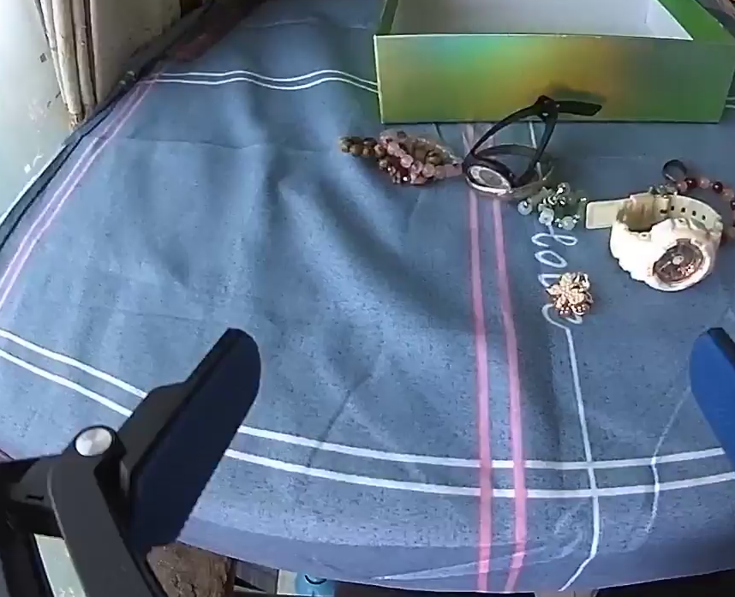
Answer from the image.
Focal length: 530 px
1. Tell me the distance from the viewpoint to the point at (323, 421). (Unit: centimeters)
24.2 cm
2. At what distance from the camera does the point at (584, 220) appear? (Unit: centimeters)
29.4 cm
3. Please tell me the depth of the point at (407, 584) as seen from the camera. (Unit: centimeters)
21.6 cm
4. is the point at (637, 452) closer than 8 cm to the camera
no
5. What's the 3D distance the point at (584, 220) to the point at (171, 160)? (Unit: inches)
12.0 in
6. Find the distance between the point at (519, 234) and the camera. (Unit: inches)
11.7 in
